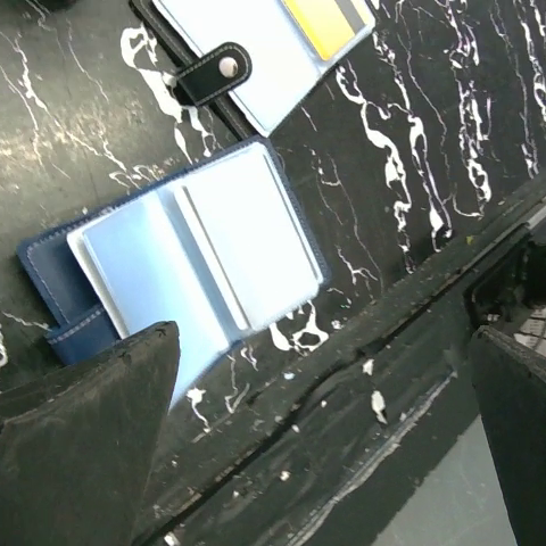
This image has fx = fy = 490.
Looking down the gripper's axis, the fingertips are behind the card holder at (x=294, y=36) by 237 millimeters.
